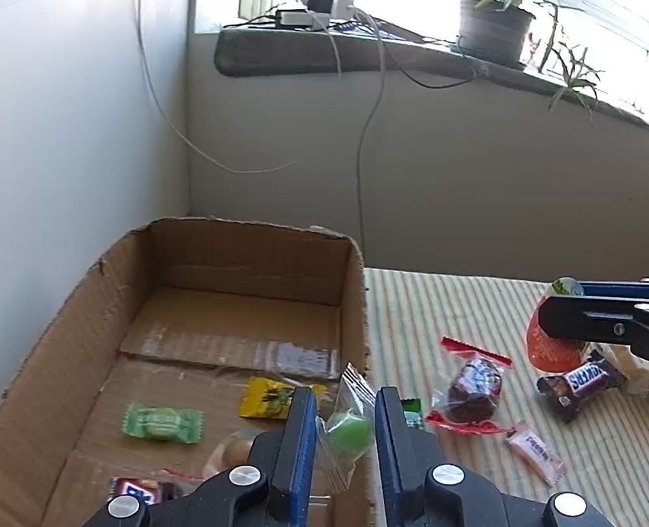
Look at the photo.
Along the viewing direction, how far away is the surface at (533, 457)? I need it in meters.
0.200 meters
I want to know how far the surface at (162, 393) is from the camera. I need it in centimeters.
22.3 centimeters
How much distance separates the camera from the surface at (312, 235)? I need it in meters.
0.279 meters
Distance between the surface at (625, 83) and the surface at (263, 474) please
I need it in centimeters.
189.4 centimeters
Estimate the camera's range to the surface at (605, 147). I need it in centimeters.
62.0 centimeters
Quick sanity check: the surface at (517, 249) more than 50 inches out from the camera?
nope
